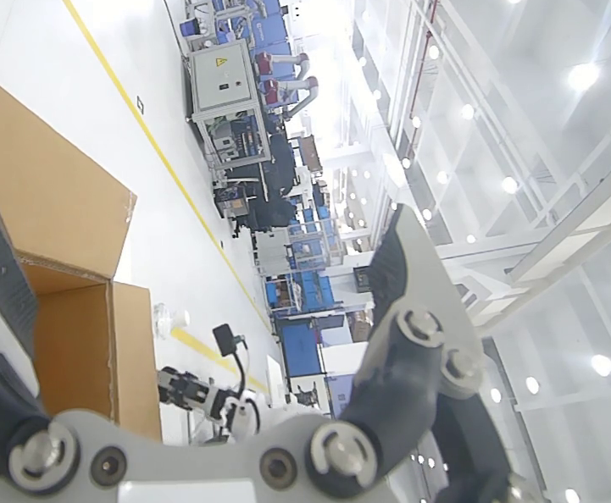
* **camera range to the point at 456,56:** 674 cm.
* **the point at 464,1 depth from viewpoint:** 626 cm.
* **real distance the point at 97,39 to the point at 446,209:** 731 cm.
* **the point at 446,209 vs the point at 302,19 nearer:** The point at 302,19.
